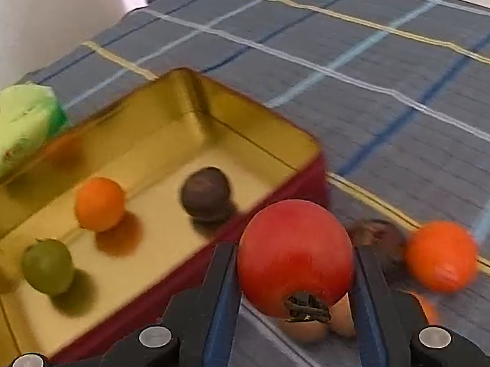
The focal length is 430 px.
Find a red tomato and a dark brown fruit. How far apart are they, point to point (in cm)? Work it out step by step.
Red tomato: at (294, 256), depth ≈ 10.3 cm
Dark brown fruit: at (205, 192), depth ≈ 27.7 cm
Offset in the image plane ≈ 5.8 cm
Depth offset = 27.7 − 10.3 = 17.4 cm
Straight-line distance = √(offset in the image plane² + depth offset²) = √(5.8² + 17.4²) = 18.3 cm
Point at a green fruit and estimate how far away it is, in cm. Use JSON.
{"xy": [46, 264], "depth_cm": 23.6}
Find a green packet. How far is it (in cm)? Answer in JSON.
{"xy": [1, 131], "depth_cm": 34.0}
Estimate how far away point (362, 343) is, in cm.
9.0
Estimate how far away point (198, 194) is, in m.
0.28
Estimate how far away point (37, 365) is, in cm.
6.4
